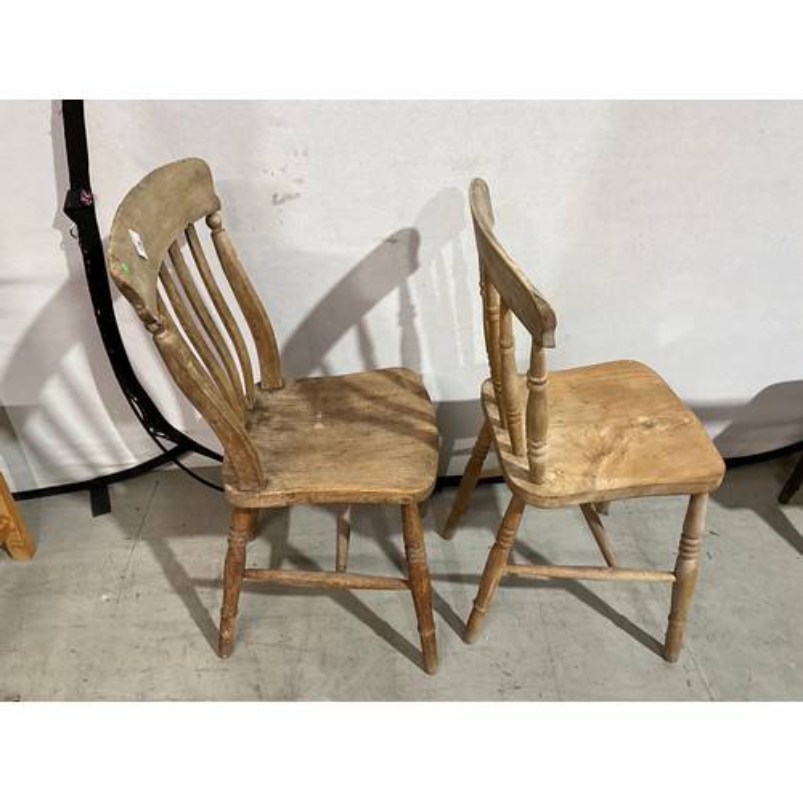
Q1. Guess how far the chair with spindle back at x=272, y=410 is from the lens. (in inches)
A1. 76 in

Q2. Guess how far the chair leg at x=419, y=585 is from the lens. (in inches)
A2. 73 in

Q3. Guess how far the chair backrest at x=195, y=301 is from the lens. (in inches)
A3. 70 in

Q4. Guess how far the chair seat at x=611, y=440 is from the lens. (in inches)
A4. 70 in

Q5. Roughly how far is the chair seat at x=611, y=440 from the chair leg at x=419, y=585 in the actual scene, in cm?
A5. 43 cm

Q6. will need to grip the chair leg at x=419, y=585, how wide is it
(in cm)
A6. 4 cm

